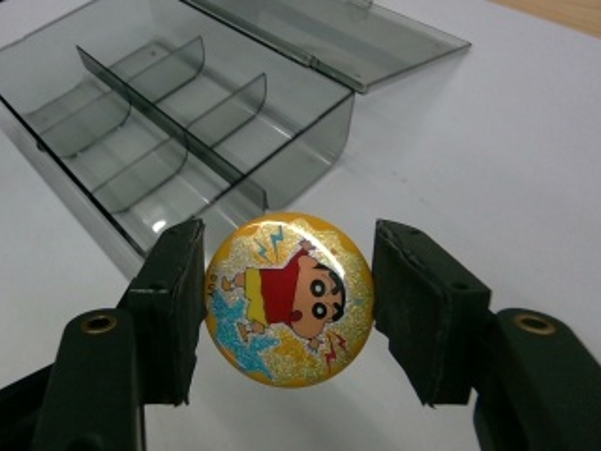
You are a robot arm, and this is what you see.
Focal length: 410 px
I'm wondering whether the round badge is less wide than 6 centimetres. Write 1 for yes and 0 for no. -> 1
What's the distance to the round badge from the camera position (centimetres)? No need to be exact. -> approx. 9 centimetres
